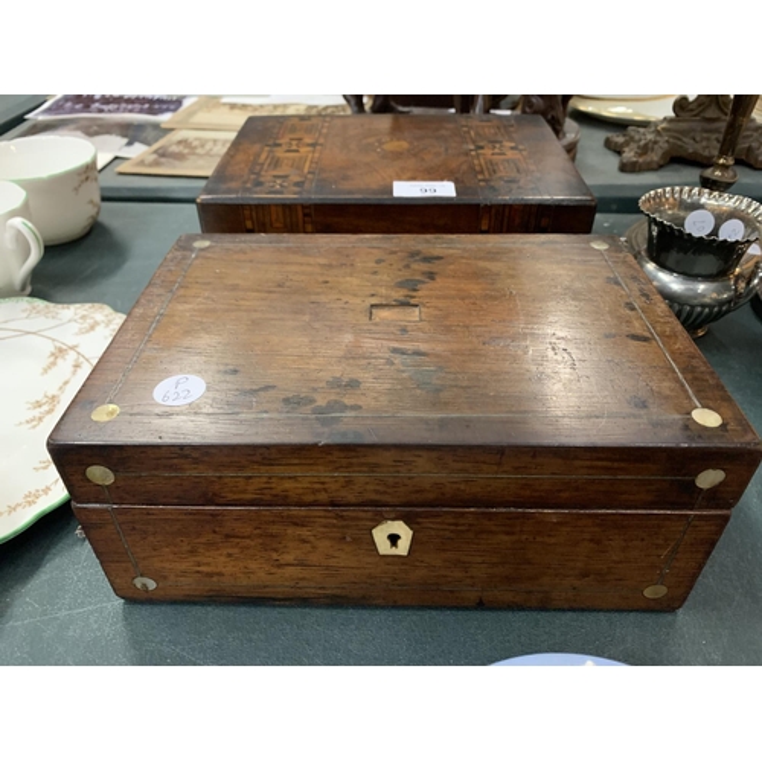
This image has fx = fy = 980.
Quick one: the white price sticker @ x=422, y=189 or the wooden box @ x=383, y=157, which is bigger?
Answer: The wooden box
how far away is the white price sticker @ x=422, y=189 from the wooden box @ x=383, y=157
Use inches.
Answer: 2.9 inches
What's the camera's distance to the wooden box @ x=383, y=157? Use inches.
Answer: 32.2 inches
